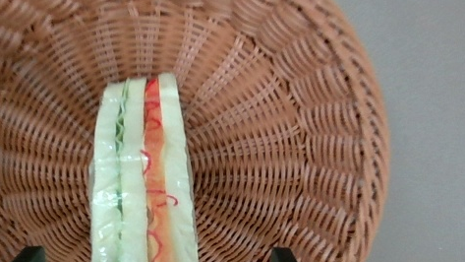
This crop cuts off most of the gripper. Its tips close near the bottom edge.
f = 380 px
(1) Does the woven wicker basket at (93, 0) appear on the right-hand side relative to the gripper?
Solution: no
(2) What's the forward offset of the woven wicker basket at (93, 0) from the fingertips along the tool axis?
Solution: Estimated 9 cm.
